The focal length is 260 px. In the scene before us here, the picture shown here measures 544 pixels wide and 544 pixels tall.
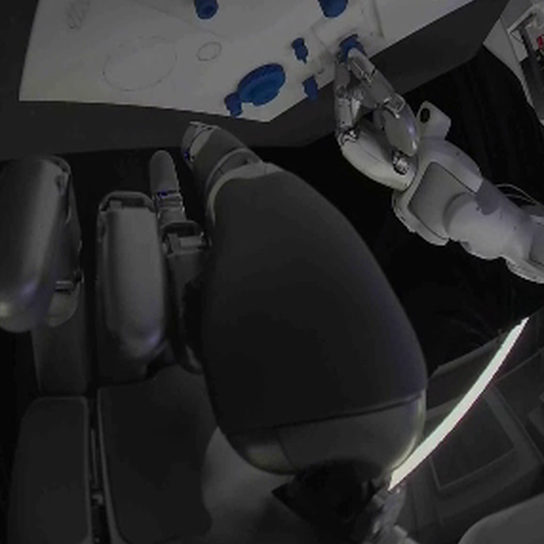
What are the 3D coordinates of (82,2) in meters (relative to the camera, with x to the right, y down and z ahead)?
(-0.110, -0.125, 0.085)

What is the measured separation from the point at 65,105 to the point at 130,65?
0.246 feet

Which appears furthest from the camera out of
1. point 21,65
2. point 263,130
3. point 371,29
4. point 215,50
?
point 263,130

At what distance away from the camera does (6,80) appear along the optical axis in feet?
0.316

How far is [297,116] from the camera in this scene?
507 millimetres

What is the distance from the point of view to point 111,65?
0.478ft

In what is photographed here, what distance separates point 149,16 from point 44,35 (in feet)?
0.246

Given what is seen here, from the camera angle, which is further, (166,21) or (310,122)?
(310,122)

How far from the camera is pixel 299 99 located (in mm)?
397

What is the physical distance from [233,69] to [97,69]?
144mm

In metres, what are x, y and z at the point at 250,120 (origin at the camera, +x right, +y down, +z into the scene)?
(-0.035, -0.217, 0.422)

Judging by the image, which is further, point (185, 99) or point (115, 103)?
point (185, 99)

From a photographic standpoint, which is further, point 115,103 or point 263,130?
point 263,130

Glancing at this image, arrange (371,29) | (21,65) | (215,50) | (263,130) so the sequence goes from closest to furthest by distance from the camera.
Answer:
(21,65) → (215,50) → (371,29) → (263,130)

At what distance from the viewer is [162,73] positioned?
187mm

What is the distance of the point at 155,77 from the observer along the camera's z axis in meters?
0.187

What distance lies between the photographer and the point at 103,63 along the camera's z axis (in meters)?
0.139

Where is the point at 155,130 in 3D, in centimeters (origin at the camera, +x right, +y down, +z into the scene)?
(-15.8, -15.2, 29.7)

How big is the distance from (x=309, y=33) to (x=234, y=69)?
0.088 m

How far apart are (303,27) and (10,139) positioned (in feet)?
1.056

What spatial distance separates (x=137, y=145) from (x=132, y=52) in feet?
0.632

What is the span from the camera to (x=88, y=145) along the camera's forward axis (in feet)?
0.810

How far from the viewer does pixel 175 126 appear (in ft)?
1.021
